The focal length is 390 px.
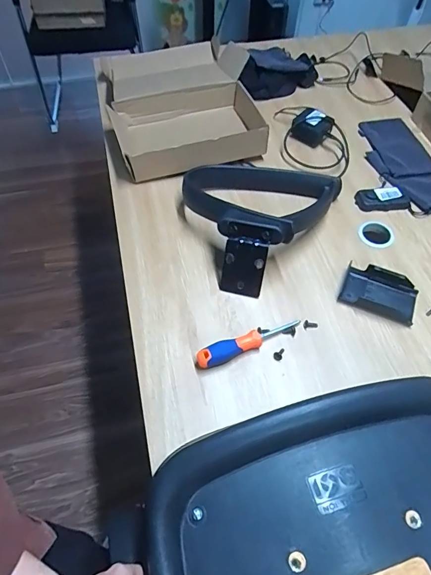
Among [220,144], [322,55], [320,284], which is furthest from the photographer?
[322,55]

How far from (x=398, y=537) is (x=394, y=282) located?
40.9 centimetres

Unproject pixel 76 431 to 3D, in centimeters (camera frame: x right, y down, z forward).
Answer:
(-46.9, 48.8, 131.9)

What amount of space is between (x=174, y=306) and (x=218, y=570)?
387mm

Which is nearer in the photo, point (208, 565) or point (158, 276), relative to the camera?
point (208, 565)

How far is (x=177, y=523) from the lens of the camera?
0.441 metres

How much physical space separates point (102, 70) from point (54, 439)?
114.7 centimetres

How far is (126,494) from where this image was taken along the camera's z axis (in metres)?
1.219

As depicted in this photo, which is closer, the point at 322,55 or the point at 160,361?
the point at 160,361

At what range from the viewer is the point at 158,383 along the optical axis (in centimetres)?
61.2

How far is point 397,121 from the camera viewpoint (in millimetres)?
1013

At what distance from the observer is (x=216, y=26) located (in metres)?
2.458

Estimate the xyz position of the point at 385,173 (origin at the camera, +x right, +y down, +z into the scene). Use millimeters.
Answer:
(384, -258, 884)

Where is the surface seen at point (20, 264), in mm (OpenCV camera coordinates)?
(-877, -101, 1752)

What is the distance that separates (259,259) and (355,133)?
1.723ft

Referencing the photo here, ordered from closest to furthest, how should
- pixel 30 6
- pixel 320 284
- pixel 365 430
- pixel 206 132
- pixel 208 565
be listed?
pixel 208 565, pixel 365 430, pixel 320 284, pixel 206 132, pixel 30 6

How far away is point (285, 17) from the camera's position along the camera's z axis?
90.06 inches

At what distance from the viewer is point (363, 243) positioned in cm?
77.6

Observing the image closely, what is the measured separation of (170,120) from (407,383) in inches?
32.82

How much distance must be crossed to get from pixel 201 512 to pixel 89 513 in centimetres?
94.3

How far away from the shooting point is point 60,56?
2081 mm

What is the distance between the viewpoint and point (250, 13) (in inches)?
92.76

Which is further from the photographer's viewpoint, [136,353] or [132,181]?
[132,181]
